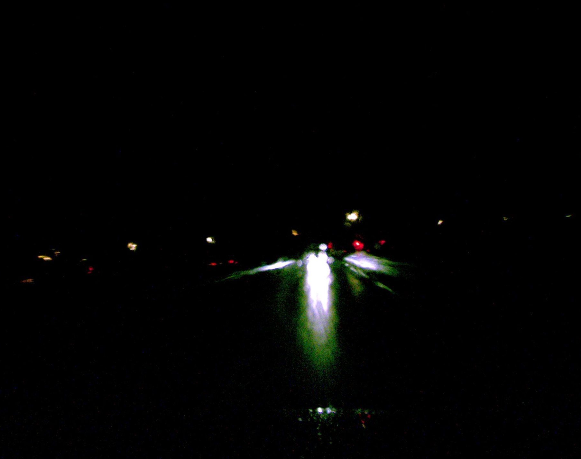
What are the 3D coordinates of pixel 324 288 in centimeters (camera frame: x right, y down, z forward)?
(157, 271, 1328)

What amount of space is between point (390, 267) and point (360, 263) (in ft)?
35.7

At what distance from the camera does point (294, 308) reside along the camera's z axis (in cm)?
894

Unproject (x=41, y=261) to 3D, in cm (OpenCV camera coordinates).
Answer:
(-4718, 596, 5281)

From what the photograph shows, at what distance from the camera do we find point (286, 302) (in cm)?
1000

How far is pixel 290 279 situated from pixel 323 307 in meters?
9.84

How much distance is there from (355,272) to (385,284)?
9.45 metres

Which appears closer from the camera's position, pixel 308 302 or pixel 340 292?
pixel 308 302

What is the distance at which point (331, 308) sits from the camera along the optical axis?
8.72 m

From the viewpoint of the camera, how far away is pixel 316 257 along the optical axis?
47941mm

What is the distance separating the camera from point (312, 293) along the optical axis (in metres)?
12.1

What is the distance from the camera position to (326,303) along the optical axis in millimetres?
9691

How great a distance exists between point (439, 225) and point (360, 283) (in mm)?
75962

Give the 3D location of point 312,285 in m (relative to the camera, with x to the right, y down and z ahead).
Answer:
(1.20, 2.88, 14.94)

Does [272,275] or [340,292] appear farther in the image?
[272,275]

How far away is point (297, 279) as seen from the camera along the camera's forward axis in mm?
17874

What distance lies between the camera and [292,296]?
11.4 meters

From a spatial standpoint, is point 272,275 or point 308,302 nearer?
point 308,302

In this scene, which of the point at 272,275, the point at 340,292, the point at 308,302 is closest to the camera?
the point at 308,302

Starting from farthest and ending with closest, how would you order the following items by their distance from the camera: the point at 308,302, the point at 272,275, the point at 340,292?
the point at 272,275 → the point at 340,292 → the point at 308,302

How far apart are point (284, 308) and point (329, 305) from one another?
1.52 m

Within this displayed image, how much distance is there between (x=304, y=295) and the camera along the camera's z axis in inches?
455

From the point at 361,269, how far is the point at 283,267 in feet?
26.6
